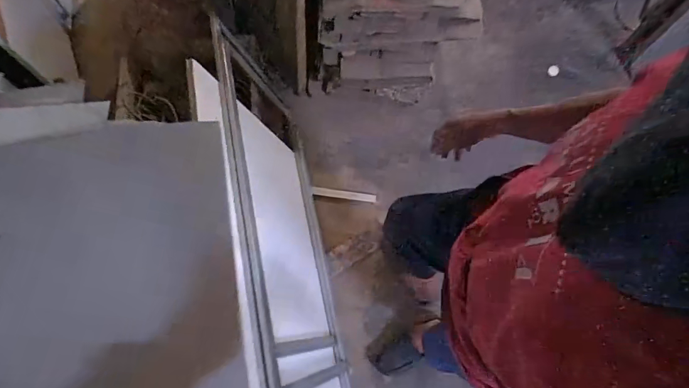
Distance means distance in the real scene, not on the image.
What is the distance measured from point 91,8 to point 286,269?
1426mm

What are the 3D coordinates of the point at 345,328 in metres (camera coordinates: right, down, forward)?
(0.003, 0.460, 1.374)

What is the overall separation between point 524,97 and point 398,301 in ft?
3.10

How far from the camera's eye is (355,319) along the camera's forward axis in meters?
1.39

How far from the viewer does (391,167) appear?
1579mm

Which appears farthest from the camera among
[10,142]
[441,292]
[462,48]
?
[462,48]

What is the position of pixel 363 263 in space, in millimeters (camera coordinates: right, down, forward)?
(70, 252, 1463)

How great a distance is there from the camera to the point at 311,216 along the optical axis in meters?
1.49

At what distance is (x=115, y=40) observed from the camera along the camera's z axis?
1585 mm

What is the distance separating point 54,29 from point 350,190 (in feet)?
4.46

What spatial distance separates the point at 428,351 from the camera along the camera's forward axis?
4.450 feet

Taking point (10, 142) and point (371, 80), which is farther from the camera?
point (371, 80)

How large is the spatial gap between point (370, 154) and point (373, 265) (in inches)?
16.97

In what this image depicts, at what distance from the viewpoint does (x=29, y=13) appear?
1.53 m

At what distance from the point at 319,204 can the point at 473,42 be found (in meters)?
0.81

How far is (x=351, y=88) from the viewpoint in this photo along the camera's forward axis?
1.52 metres

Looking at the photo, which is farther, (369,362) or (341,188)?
(341,188)

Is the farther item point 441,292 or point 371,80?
point 371,80

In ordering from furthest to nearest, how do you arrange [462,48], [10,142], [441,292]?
[462,48] > [441,292] > [10,142]

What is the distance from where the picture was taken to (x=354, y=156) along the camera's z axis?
5.100 ft

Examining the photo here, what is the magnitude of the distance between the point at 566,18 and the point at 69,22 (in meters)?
1.91

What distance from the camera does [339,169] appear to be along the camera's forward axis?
5.019ft

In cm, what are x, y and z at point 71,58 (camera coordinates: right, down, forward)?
(-118.2, -58.9, 174.3)
